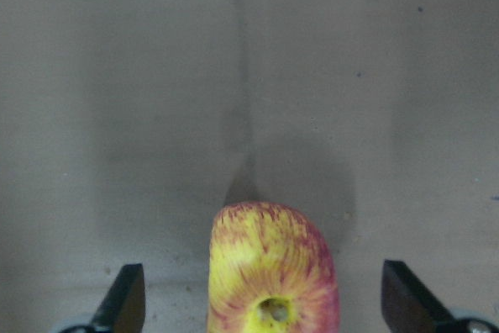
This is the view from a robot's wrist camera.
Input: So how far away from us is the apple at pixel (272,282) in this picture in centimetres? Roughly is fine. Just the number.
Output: 15
